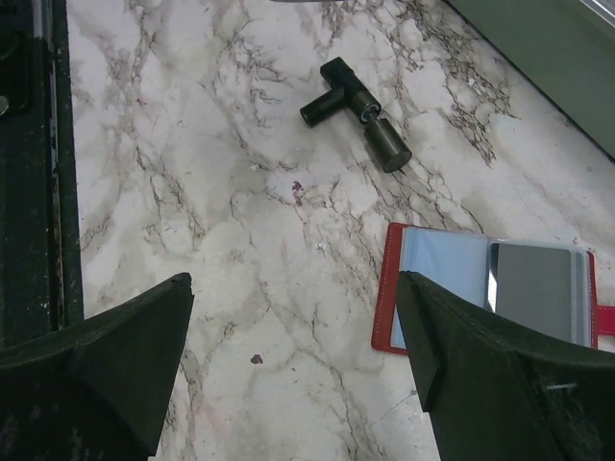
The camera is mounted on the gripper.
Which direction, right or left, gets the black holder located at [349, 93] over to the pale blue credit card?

right

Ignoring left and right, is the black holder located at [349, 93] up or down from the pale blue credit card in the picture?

up

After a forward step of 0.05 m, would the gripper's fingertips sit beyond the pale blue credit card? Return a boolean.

False

